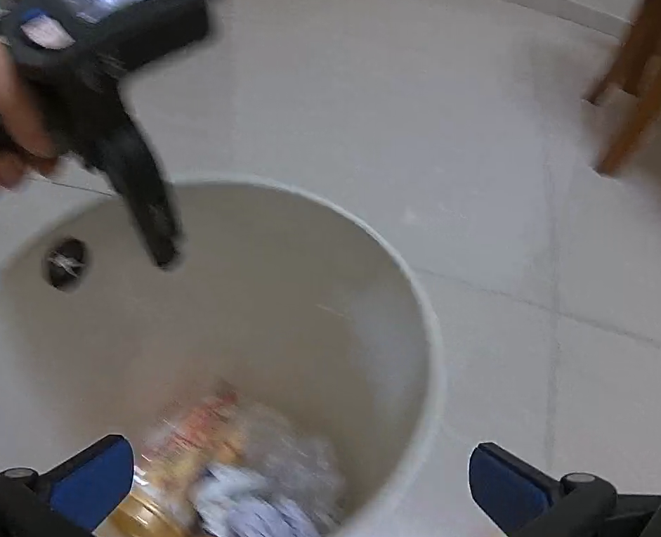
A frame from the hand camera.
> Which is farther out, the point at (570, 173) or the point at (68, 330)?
My answer is the point at (570, 173).
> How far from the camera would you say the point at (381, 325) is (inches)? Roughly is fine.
It's about 12 inches away.
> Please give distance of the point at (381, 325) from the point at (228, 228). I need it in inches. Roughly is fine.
I'd say 4 inches.
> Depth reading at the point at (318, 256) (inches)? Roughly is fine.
The depth is 13 inches.
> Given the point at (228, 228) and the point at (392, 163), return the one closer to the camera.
It's the point at (228, 228).
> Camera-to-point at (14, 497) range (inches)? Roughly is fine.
About 3 inches.
